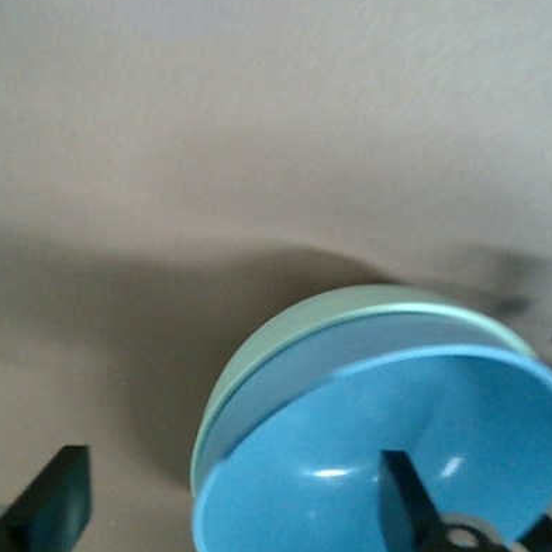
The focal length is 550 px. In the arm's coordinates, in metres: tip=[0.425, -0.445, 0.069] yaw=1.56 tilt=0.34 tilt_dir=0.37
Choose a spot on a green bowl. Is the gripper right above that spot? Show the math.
Green bowl: at (276, 330)
Where the gripper would land: (221, 355)
Error right in the picture ≈ 0.019 m
Error up in the picture ≈ 0.032 m
Picture right, in the arm's axes = (cos(yaw), sin(yaw)) = (cos(1.56), sin(1.56)) = (0.011, 1.000)
Picture up, in the arm's axes = (-sin(yaw), cos(yaw)) = (-1.000, 0.011)
Move = error right × picture right + error up × picture up = 0.019 × (0.011, 1.000) + 0.032 × (-1.000, 0.011) = (-0.032, 0.019) m
Goal = tip + move = (0.425, -0.445) + (-0.032, 0.019) = (0.393, -0.426) m
Distance to move = √((-0.032)² + 0.019²) = 0.037 m
Lined up (within 0.02 m)? 0.037 ≥ 0.02, so no
